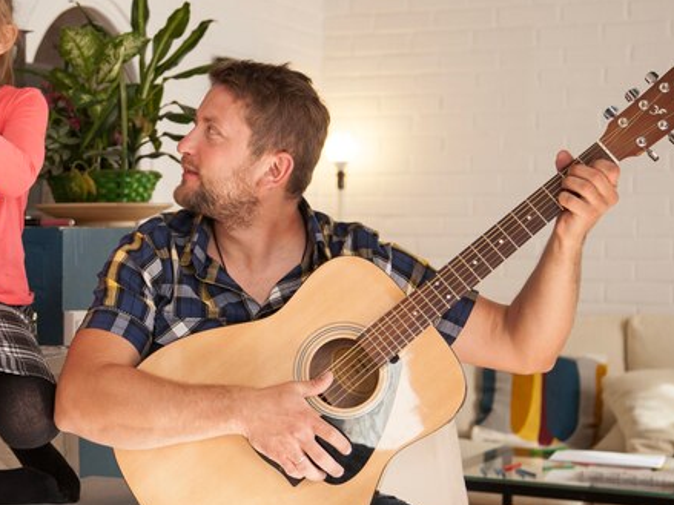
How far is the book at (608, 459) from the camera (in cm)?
418.8
